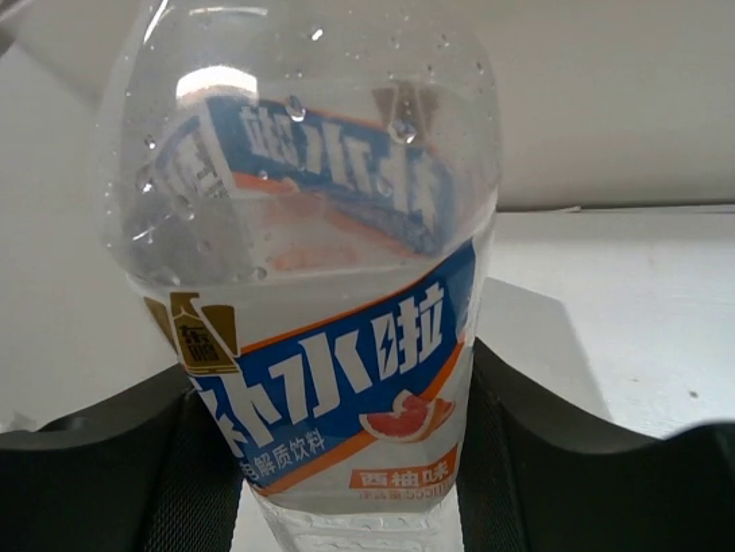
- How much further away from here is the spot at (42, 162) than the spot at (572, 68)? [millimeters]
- It's 259 millimeters deeper.
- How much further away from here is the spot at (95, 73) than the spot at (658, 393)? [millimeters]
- It's 234 millimeters deeper.
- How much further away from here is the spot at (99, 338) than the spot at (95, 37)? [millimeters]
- It's 151 millimeters deeper.
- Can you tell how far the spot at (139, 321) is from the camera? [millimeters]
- About 903 millimeters.
